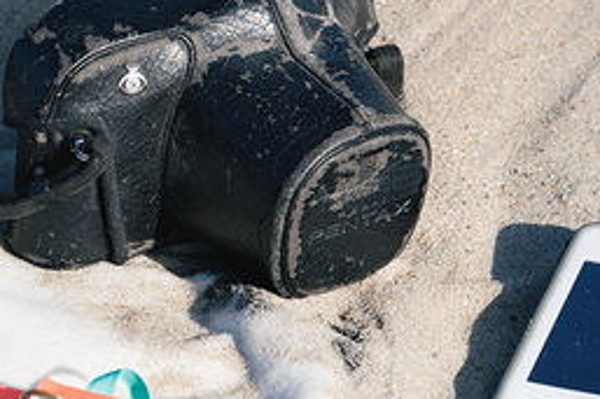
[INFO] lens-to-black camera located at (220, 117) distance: 79 centimeters
